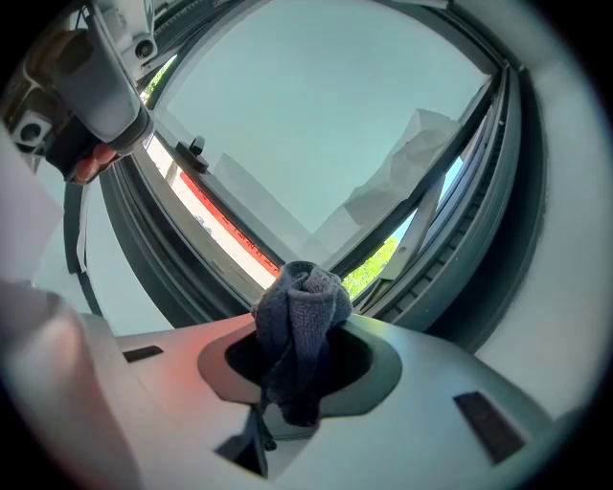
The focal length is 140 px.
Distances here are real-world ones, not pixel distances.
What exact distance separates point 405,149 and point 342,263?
0.674 ft

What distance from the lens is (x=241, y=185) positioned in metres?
0.268

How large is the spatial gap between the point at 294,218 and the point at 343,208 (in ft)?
0.305

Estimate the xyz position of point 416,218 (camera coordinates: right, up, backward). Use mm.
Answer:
(147, 31, -165)

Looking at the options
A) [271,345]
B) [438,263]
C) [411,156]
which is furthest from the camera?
[411,156]

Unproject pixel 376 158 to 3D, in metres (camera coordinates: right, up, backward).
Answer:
(0.125, 0.148, -0.221)

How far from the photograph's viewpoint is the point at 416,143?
15.9cm

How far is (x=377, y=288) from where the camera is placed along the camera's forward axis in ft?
0.480

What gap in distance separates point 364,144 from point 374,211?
0.147 meters

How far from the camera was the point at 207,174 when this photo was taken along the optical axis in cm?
25.1

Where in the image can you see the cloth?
[301, 311]

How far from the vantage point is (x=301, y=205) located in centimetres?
26.4

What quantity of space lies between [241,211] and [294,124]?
19.4 centimetres

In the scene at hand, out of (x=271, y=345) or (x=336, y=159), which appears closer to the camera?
(x=271, y=345)

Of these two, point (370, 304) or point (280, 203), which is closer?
point (370, 304)

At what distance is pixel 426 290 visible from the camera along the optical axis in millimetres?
81

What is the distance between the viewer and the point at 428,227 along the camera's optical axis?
14.4 centimetres

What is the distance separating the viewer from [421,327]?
0.255ft
